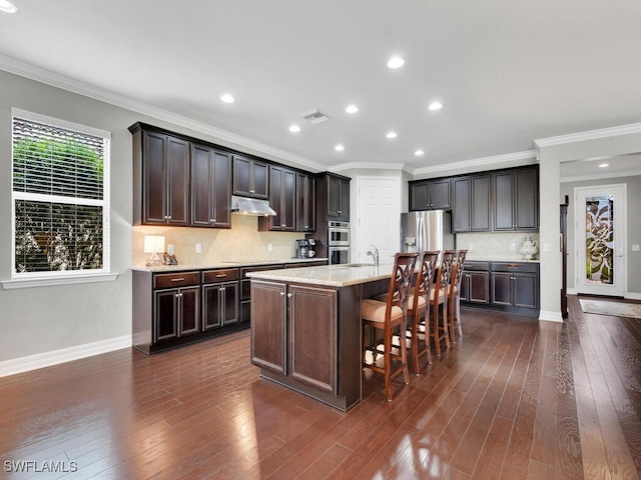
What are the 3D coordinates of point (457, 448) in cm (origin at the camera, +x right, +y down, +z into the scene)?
(81, 123, 187)

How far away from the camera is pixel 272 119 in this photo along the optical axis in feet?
14.0

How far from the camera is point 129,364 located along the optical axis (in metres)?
3.18

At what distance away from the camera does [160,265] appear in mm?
3809

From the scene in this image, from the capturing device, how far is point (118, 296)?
365 centimetres

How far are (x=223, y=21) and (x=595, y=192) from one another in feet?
27.6

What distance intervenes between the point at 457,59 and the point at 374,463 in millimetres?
3191

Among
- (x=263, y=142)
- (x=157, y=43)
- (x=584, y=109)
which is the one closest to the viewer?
(x=157, y=43)

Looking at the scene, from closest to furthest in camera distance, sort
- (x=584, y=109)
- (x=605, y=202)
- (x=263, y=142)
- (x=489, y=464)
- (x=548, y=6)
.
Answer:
(x=489, y=464) → (x=548, y=6) → (x=584, y=109) → (x=263, y=142) → (x=605, y=202)

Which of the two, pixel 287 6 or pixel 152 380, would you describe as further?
pixel 152 380

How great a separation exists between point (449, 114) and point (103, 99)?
4099 mm

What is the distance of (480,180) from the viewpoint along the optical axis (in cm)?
599

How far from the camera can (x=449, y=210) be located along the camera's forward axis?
252 inches

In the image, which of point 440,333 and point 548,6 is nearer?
point 548,6

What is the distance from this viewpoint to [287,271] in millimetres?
2994

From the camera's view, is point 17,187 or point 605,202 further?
point 605,202

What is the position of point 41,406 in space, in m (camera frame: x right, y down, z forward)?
(-2.06, 1.23, 2.34)

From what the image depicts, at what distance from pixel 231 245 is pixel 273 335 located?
8.49ft

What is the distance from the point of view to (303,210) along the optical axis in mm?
5887

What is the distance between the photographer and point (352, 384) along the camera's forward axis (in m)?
2.38

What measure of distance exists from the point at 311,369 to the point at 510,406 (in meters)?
1.49

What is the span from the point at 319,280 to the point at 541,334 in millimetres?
3554

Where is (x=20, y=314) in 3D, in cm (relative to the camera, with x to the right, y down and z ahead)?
(-282, 70, 298)
